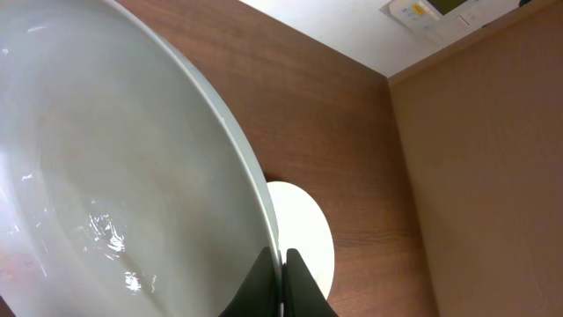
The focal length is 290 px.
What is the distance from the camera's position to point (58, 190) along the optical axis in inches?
5.48

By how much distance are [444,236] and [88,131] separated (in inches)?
27.04

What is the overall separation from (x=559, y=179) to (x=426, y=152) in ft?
0.75

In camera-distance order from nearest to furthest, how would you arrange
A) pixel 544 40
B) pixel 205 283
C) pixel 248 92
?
pixel 205 283
pixel 248 92
pixel 544 40

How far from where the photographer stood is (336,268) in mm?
449

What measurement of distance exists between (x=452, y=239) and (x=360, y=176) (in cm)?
25.4

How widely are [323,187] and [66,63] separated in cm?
41.7

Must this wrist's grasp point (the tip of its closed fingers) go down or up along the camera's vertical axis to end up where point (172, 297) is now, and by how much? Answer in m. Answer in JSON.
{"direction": "down", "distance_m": 0.031}

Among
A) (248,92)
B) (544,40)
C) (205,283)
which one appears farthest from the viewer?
(544,40)

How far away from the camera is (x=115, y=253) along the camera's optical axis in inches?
5.57

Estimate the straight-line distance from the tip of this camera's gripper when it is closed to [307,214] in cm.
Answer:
34.5

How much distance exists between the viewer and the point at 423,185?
66.1 centimetres

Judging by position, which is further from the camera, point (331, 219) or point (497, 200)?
point (497, 200)

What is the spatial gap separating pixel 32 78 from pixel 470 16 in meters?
0.70

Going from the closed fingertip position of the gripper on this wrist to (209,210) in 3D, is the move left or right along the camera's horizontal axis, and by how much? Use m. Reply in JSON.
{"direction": "left", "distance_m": 0.028}

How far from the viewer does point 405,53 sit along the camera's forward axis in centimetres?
67.6

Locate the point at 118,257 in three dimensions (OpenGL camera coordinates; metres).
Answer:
(-0.080, -0.050, -0.142)

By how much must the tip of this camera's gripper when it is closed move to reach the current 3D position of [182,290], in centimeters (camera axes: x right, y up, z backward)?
(-4.4, -2.6, -3.6)

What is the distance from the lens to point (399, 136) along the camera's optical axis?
0.72m

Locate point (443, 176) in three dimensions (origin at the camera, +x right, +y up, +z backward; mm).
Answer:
(367, -42, -632)

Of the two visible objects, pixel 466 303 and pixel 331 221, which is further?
pixel 466 303

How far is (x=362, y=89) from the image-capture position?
67.2 centimetres

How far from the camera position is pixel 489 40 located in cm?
59.7

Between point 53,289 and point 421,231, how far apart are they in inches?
26.70

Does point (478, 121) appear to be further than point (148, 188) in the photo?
Yes

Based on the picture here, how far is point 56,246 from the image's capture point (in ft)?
0.48

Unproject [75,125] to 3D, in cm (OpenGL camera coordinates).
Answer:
(-9.1, 1.4, -12.7)
